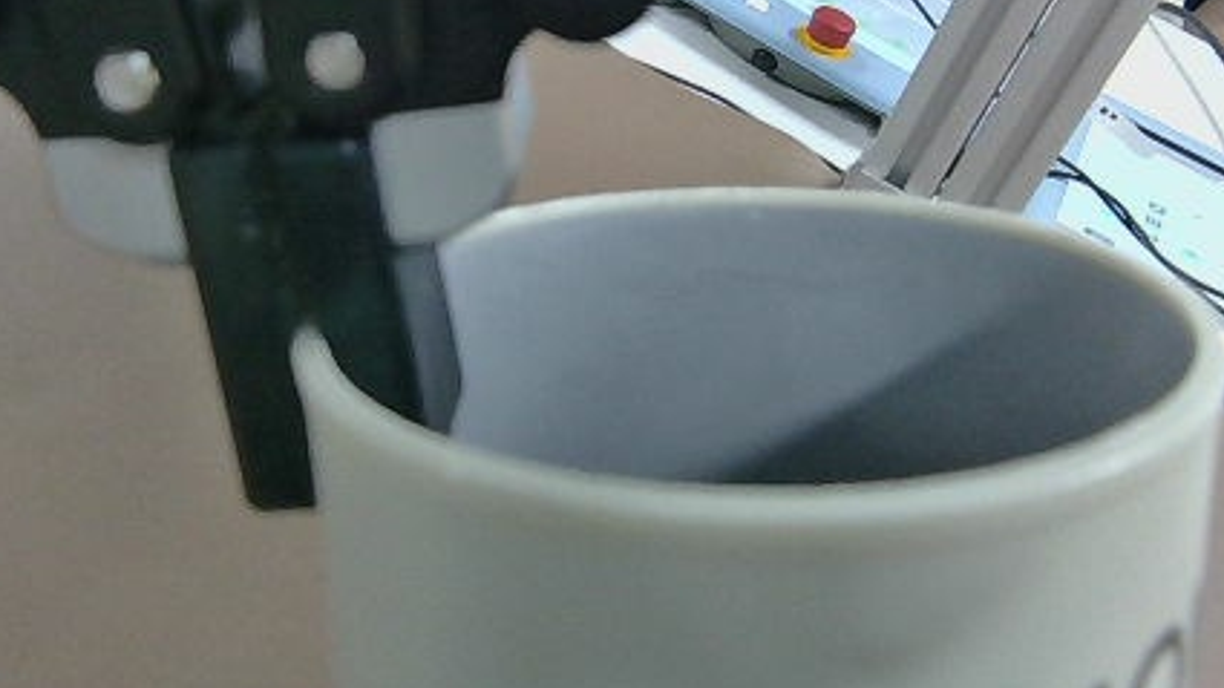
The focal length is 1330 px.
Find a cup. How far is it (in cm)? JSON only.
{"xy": [793, 554], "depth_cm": 8.6}
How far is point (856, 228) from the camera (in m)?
0.145
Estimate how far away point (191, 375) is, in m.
0.384
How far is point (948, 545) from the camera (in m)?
0.086
